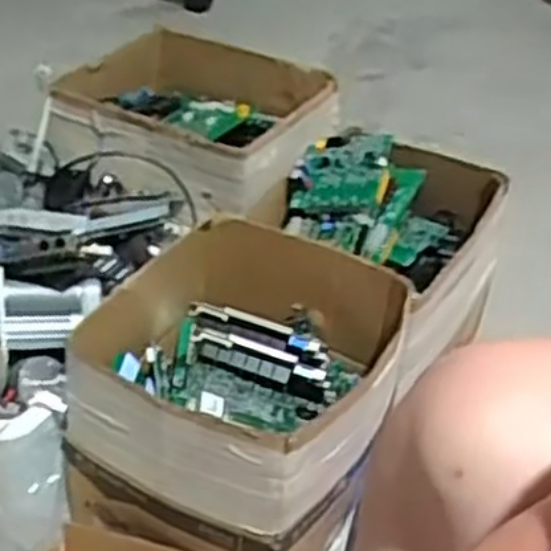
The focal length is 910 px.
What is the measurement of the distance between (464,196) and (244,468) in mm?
551

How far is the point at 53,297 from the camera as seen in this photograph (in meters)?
0.907

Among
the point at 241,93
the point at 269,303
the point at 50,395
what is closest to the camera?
the point at 50,395

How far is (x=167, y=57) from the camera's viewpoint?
1.234 m

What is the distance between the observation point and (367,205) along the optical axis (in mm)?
1055

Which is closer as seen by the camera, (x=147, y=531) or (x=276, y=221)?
(x=147, y=531)

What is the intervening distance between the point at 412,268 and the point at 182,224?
28.6cm

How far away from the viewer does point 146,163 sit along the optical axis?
1045 millimetres

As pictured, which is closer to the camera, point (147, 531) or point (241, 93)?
point (147, 531)

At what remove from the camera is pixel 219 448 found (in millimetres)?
765

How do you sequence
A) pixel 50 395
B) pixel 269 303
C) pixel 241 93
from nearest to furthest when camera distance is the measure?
pixel 50 395
pixel 269 303
pixel 241 93

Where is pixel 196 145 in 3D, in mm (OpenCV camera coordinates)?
(-90, -144, 1044)

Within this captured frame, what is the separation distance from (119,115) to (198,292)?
0.742ft

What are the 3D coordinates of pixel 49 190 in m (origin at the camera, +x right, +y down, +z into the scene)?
(-0.268, -0.100, 1.081)

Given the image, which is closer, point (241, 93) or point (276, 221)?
point (276, 221)

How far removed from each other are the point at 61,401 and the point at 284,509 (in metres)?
0.245

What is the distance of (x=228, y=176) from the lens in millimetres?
1041

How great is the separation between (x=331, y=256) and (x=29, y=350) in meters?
0.320

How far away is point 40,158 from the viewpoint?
110.9cm

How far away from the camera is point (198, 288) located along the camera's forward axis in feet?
3.260

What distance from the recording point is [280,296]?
3.234 ft

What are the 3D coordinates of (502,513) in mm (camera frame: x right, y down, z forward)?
(102, 107, 410)

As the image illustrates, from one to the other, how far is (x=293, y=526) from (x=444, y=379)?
40.6 cm
